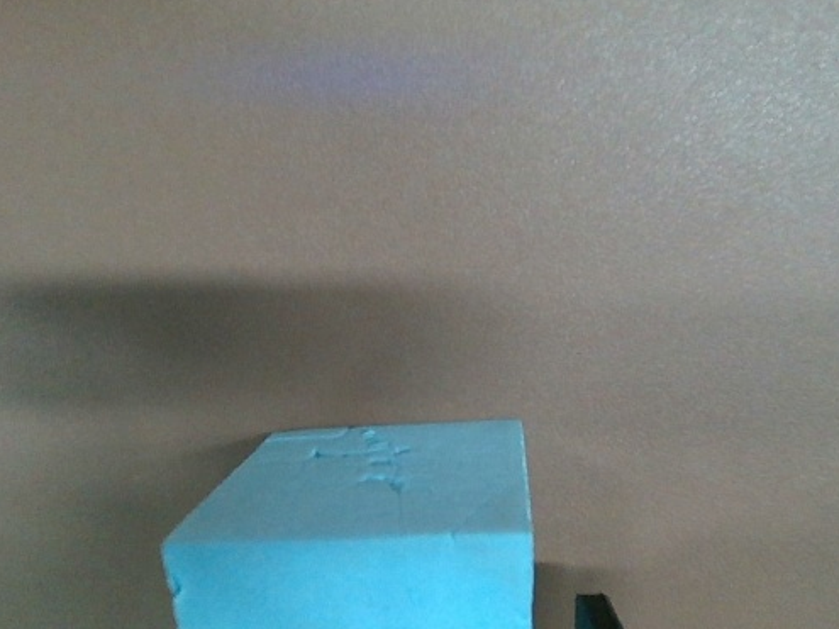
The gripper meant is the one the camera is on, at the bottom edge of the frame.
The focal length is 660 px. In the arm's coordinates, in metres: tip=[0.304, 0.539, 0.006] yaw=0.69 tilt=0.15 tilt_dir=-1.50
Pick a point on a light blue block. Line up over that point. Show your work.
Light blue block: at (356, 550)
Spot straight below the gripper: (414, 612)
Error right in the picture ≈ -0.001 m
Error up in the picture ≈ 0.045 m
Picture right, in the arm's axes = (cos(yaw), sin(yaw)) = (cos(0.69), sin(0.69)) = (0.771, 0.637)
Picture up, in the arm's axes = (-sin(yaw), cos(yaw)) = (-0.637, 0.771)
Move = error right × picture right + error up × picture up = -0.001 × (0.771, 0.637) + 0.045 × (-0.637, 0.771) = (-0.029, 0.034) m
New position = tip + move = (0.304, 0.539) + (-0.029, 0.034) = (0.275, 0.573) m
Length of the move = √((-0.029)² + 0.034²) = 0.045 m
Lined up already (within 0.02 m)? 0.045 ≥ 0.02, so no
